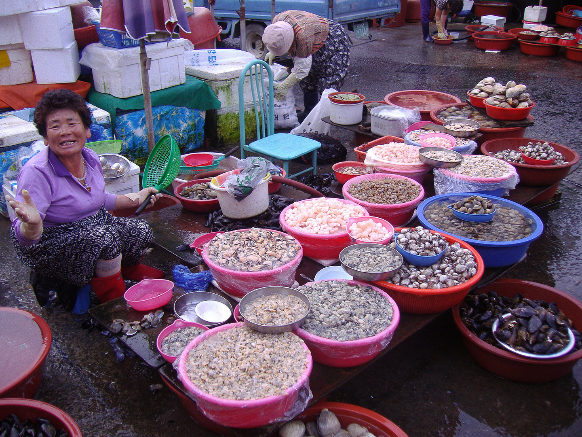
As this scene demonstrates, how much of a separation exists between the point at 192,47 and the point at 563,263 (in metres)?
4.87

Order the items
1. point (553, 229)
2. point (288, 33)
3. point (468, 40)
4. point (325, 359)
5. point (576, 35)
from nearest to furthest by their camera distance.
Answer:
point (325, 359), point (553, 229), point (288, 33), point (576, 35), point (468, 40)

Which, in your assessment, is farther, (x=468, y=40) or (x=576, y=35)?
(x=468, y=40)

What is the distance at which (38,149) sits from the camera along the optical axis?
3.61m

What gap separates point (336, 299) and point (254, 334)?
1.53 ft

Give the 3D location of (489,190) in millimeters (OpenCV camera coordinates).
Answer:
(1488, -210, 3115)

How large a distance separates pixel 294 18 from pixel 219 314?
3709 mm

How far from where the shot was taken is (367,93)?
7.48m

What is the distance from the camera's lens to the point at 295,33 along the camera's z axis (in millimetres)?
4609

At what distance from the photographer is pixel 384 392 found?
228cm

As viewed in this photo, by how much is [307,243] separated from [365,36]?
7.58 metres

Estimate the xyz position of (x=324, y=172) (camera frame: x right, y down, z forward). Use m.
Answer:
(0.40, -0.54, 4.96)

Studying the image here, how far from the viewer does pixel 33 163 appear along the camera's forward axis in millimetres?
2260

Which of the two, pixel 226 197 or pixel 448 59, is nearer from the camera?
pixel 226 197

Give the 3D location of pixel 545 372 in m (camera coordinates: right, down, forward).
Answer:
(1.36, 0.82, 2.22)

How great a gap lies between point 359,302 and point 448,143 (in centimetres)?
237

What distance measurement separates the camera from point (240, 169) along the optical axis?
2.98 metres

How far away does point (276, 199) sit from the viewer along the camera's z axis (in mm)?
3211

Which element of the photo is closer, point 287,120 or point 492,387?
point 492,387

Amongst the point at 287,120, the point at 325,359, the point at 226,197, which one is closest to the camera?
the point at 325,359

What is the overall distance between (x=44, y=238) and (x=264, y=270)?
50.8 inches

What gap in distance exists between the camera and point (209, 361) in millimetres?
1658

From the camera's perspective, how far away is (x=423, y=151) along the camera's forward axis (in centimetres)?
348
